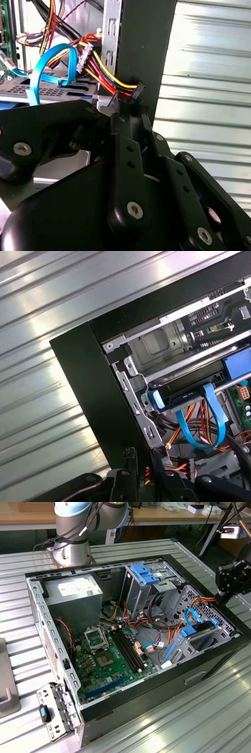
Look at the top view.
the disk seen at (x=56, y=93) depth (from camera): 8.7 inches
point (x=66, y=155) depth (from camera): 4.2 inches
point (x=200, y=73) depth (from camera): 13.6 inches
point (x=232, y=98) depth (from camera): 14.5 inches
point (x=129, y=50) depth (from camera): 6.1 inches
point (x=52, y=182) depth (from camera): 8.3 inches
point (x=79, y=211) camera distance: 2.5 inches
